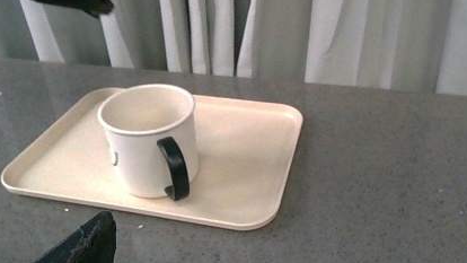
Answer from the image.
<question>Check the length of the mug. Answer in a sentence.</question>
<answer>Physically, the mug is about 0.121 metres in length.</answer>
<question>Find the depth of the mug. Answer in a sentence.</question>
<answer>The camera sees the mug at a depth of 0.493 metres.</answer>
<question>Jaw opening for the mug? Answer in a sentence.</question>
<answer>To fit around the mug, the fingers should spread 0.085 metres.</answer>
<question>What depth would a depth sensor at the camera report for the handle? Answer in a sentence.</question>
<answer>The camera sees the handle at a depth of 0.425 metres.</answer>
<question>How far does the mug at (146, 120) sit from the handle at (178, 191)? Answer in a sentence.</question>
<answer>The distance separating the handle at (178, 191) and the mug at (146, 120) is roughly 0.108 metres.</answer>
